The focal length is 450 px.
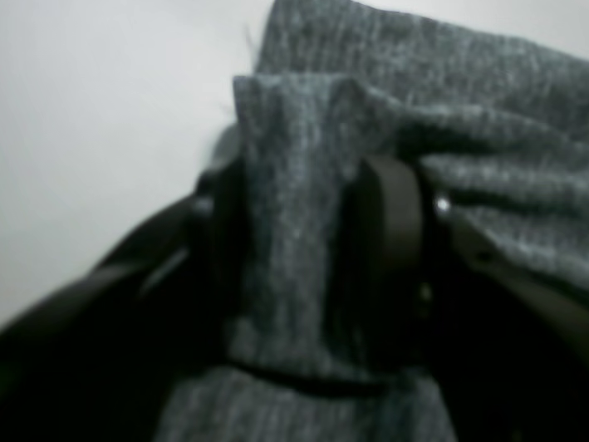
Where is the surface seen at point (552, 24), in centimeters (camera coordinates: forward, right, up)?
(14.5, 8.5, 6.5)

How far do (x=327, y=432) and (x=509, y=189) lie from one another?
78 mm

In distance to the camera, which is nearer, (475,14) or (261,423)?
(261,423)

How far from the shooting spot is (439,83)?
0.13 metres

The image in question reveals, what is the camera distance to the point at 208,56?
130 millimetres

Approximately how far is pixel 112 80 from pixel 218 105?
0.03 meters

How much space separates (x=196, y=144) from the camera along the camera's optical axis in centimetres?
12.5

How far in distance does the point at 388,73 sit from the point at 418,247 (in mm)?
60

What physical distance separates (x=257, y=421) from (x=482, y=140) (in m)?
0.09

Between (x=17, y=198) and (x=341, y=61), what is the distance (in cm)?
9.5

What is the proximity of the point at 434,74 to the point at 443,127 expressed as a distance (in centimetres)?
1.8

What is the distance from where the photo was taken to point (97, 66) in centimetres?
12.7

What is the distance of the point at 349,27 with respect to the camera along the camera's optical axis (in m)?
0.13

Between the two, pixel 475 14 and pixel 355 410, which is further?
pixel 475 14

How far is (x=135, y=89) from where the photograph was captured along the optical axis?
127 mm

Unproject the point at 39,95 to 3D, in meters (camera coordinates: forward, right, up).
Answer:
(0.125, -0.070, 0.035)

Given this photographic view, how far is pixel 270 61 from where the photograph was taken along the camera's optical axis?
0.13m

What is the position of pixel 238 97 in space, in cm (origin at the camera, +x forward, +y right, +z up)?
(11.2, -1.4, 3.1)

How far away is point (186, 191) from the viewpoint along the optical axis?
122 mm

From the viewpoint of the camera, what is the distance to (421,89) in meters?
0.13
